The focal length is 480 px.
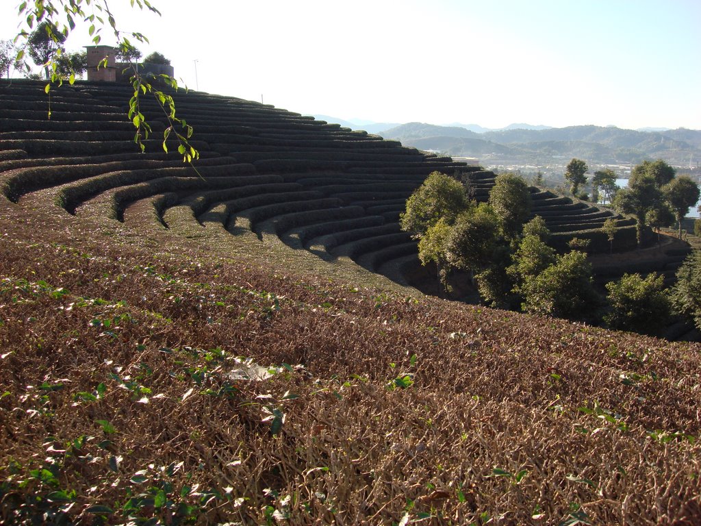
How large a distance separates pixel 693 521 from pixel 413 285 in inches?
1237

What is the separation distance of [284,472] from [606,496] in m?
1.83

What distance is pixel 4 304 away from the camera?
4.96 metres

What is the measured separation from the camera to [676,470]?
8.89ft

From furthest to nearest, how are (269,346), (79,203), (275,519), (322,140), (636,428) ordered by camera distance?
(322,140), (79,203), (269,346), (636,428), (275,519)

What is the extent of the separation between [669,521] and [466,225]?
93.1 feet

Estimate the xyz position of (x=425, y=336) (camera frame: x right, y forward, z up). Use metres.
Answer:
(0.95, 6.05, -0.93)

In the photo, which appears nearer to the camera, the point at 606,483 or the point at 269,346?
the point at 606,483

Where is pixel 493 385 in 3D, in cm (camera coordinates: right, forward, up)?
(137, 459, -118)

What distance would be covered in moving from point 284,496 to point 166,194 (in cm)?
2842

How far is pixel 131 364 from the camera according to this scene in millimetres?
3848

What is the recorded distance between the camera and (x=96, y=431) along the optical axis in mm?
2994

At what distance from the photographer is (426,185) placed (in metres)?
37.1

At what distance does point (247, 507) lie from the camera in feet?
8.58

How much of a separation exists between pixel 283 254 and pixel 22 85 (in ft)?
138

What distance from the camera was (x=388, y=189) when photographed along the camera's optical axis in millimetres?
45094

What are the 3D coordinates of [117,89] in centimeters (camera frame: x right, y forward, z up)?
(-2687, 5516, 2001)

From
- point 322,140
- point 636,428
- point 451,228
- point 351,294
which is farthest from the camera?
point 322,140

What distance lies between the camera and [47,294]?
18.0 feet

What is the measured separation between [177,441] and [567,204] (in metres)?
63.1

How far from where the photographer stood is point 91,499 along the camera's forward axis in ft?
8.21

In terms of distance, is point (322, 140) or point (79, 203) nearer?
point (79, 203)

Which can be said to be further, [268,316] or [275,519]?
[268,316]
